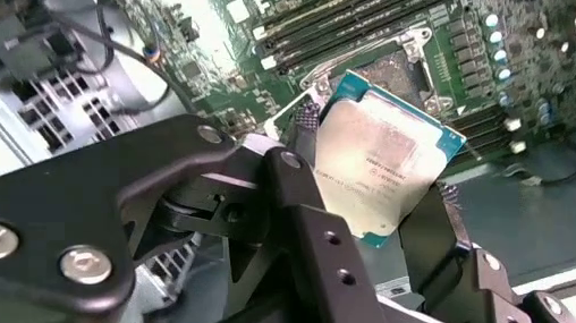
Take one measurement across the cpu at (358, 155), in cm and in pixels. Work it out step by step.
Real span ~ 4.0 cm
Edges: (316, 130), (424, 194)
Apparent span = sqrt((424 - 316)**2 + (194 - 130)**2) = 126 px
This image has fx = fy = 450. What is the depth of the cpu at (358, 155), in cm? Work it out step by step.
Distance from the camera = focal length * real span / apparent span = 450 * 4.0 / 126 = 14.3 cm
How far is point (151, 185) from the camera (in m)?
0.08
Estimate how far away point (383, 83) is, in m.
0.34
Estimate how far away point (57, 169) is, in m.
0.07
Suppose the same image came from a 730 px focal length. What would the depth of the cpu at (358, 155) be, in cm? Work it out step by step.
Distance from the camera = focal length * real span / apparent span = 730 * 4.0 / 126 = 23.2 cm
